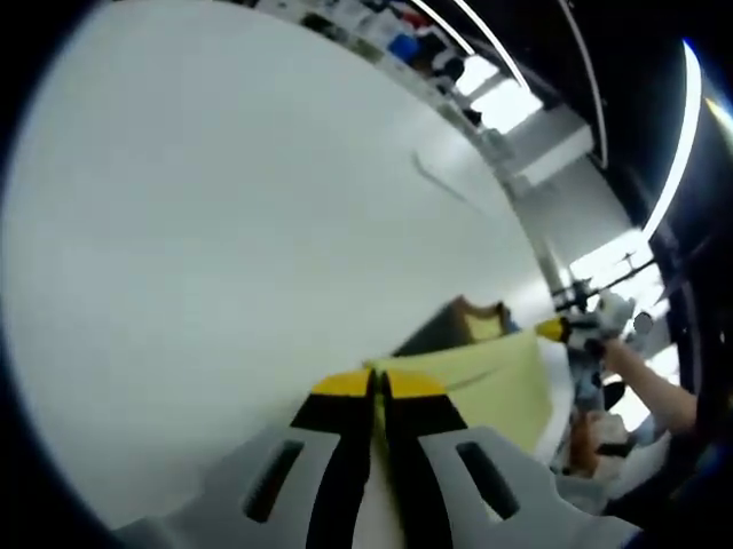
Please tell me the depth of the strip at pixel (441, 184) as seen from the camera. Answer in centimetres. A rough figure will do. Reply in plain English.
In this image, the depth of the strip at pixel (441, 184) is roughly 39 cm.
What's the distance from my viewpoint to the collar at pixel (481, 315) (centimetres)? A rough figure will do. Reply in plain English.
In this image, the depth of the collar at pixel (481, 315) is roughly 27 cm.
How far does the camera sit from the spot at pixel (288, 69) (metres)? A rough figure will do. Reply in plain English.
Looking through the camera, the spot at pixel (288, 69) is about 0.25 m away.
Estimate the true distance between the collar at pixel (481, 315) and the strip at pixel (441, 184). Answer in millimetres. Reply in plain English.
A string stretched from the collar at pixel (481, 315) to the strip at pixel (441, 184) would measure 233 mm.
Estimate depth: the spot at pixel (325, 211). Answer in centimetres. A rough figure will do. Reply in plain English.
The spot at pixel (325, 211) has a depth from the camera of 18 cm.
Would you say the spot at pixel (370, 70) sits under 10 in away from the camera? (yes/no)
No.
